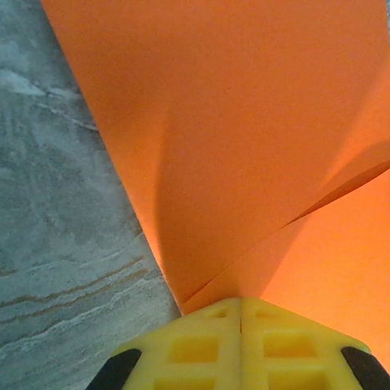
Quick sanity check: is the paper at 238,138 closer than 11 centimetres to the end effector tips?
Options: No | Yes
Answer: Yes
